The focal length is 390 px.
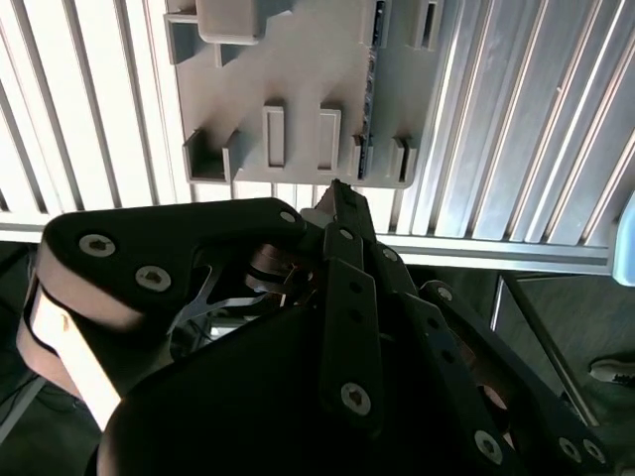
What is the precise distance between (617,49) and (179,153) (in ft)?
1.233

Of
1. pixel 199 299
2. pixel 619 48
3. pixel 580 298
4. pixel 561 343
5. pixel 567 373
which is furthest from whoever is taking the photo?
pixel 561 343

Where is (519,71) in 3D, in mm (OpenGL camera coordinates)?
(166, 133, -318)

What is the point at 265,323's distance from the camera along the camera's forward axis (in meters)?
0.085

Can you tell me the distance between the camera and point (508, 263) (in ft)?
1.386

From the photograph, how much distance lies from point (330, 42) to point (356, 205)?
21.1cm

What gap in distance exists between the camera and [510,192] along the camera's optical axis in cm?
37.7

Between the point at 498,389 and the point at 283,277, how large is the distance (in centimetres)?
6.5

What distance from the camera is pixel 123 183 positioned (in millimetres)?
382

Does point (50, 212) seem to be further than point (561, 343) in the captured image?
No

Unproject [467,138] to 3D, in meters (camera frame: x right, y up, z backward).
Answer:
(0.135, 0.086, -0.349)

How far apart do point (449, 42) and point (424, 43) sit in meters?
0.032

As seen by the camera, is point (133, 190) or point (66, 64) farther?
point (133, 190)

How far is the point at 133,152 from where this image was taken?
1.191ft

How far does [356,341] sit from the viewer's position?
8.1 centimetres

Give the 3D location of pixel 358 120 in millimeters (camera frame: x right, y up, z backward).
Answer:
(36, 98, -337)

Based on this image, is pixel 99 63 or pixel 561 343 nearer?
pixel 99 63

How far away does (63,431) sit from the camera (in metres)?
1.867

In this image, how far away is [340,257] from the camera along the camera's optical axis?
11.1 centimetres

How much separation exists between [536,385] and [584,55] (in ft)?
1.058

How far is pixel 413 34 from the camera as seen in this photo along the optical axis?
293mm

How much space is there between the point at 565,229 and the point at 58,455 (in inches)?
98.30

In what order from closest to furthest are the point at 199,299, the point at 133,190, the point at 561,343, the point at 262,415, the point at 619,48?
1. the point at 262,415
2. the point at 199,299
3. the point at 619,48
4. the point at 133,190
5. the point at 561,343
